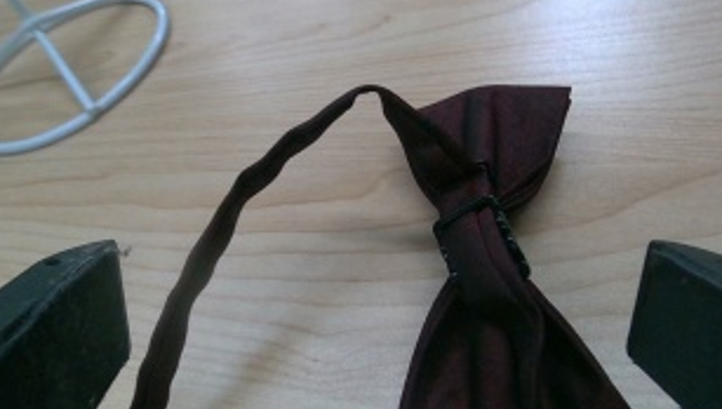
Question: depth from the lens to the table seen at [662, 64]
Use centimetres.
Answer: About 19.1 cm.

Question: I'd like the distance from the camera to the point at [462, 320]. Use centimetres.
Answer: About 13.7 cm.

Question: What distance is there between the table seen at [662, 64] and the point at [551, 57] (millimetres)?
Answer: About 38 mm.

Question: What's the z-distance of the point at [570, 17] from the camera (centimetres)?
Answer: About 21.7 cm.

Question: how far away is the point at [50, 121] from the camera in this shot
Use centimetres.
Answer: About 27.0 cm.

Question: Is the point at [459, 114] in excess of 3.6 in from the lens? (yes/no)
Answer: Yes.

